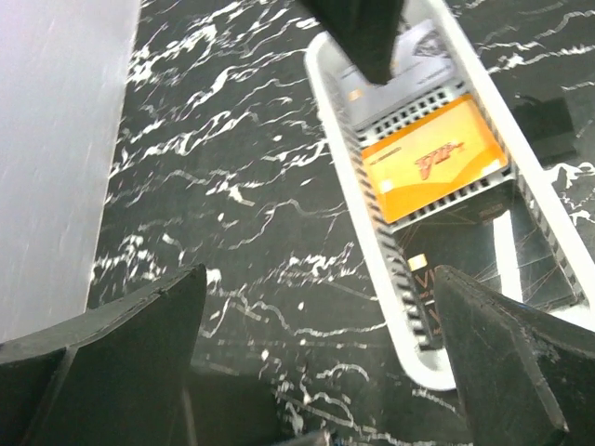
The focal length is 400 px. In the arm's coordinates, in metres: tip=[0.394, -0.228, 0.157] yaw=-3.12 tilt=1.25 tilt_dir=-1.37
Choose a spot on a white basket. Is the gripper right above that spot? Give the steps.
White basket: at (426, 362)
Where the gripper would land: (405, 307)
Error right in the picture: about 0.010 m
Error up in the picture: about -0.031 m
Picture right, in the arm's axes = (cos(yaw), sin(yaw)) = (cos(-3.12), sin(-3.12)) = (-1.000, -0.022)
Picture up, in the arm's axes = (-sin(yaw), cos(yaw)) = (0.022, -1.000)
Move = error right * picture right + error up * picture up = 0.010 * (-1.000, -0.022) + (-0.031) * (0.022, -1.000) = (-0.011, 0.031) m
New position = tip + move = (0.394, -0.228) + (-0.011, 0.031) = (0.383, -0.197) m
Length of the move = sqrt((-0.011)^2 + 0.031^2) = 0.033 m
Lined up (within 0.02 m)? 0.033 >= 0.02, so no
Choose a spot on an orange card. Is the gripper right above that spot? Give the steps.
Orange card: at (440, 153)
Where the gripper would land: (405, 307)
Error right in the picture: about 0.026 m
Error up in the picture: about 0.100 m
Picture right, in the arm's axes = (cos(yaw), sin(yaw)) = (cos(-3.12), sin(-3.12)) = (-1.000, -0.022)
Picture up, in the arm's axes = (-sin(yaw), cos(yaw)) = (0.022, -1.000)
Move = error right * picture right + error up * picture up = 0.026 * (-1.000, -0.022) + 0.100 * (0.022, -1.000) = (-0.024, -0.101) m
New position = tip + move = (0.394, -0.228) + (-0.024, -0.101) = (0.370, -0.329) m
Length of the move = sqrt((-0.024)^2 + (-0.101)^2) = 0.104 m
Lined up (within 0.02 m)? 0.104 >= 0.02, so no
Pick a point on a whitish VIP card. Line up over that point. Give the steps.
Whitish VIP card: at (423, 67)
Where the gripper would land: (405, 307)
Error right in the picture: about 0.021 m
Error up in the picture: about 0.175 m
Picture right, in the arm's axes = (cos(yaw), sin(yaw)) = (cos(-3.12), sin(-3.12)) = (-1.000, -0.022)
Picture up, in the arm's axes = (-sin(yaw), cos(yaw)) = (0.022, -1.000)
Move = error right * picture right + error up * picture up = 0.021 * (-1.000, -0.022) + 0.175 * (0.022, -1.000) = (-0.017, -0.175) m
New position = tip + move = (0.394, -0.228) + (-0.017, -0.175) = (0.377, -0.403) m
Length of the move = sqrt((-0.017)^2 + (-0.175)^2) = 0.176 m
Already lined up (within 0.02 m)? 0.176 >= 0.02, so no
